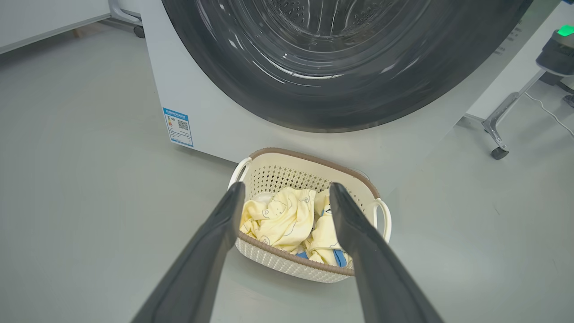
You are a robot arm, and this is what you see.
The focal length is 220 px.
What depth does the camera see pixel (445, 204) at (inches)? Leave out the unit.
26.8
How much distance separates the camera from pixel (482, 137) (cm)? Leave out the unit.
103.6
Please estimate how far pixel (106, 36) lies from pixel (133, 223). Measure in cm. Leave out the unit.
107.4
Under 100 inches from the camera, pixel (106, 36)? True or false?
true
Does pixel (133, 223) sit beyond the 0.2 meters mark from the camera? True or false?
true
